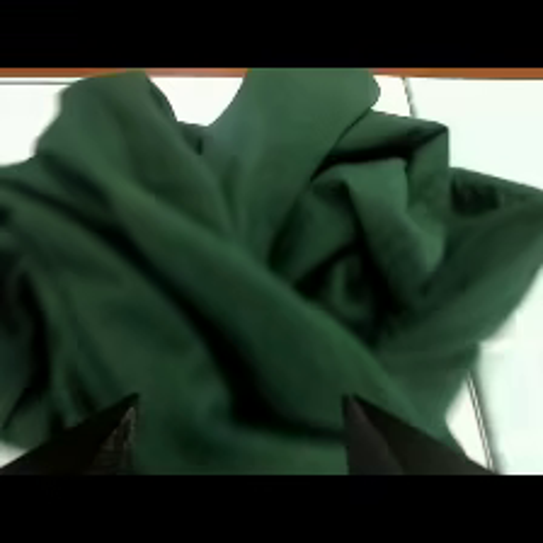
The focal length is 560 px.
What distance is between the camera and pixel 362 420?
0.174 meters

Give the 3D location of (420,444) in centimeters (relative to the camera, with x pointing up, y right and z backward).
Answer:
(-3.8, 5.0, -14.9)

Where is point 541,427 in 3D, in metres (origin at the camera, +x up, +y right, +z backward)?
(-0.071, 0.173, -0.315)

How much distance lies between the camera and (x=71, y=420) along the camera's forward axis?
0.253m

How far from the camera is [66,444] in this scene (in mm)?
147

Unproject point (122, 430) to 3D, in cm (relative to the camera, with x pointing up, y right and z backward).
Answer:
(-3.9, -3.5, -17.2)

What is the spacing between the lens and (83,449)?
5.75 inches

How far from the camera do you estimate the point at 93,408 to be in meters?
0.255

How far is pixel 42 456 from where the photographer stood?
0.456ft

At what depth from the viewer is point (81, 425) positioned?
0.528 feet

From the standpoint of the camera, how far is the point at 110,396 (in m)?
0.255

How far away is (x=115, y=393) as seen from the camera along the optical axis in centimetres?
25.5
